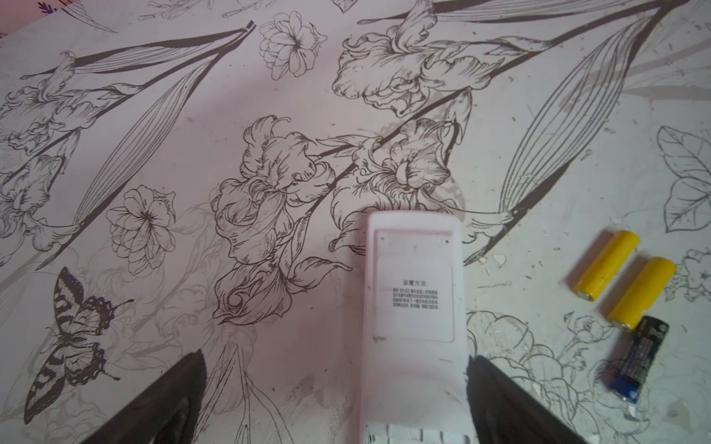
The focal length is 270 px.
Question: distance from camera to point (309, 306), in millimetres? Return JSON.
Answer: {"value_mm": 169}

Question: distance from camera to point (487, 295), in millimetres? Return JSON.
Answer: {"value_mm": 168}

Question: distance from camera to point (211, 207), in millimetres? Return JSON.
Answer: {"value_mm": 187}

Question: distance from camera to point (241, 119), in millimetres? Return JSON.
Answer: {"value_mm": 204}

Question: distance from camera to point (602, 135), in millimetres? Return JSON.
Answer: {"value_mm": 188}

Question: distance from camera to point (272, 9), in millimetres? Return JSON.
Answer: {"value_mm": 230}

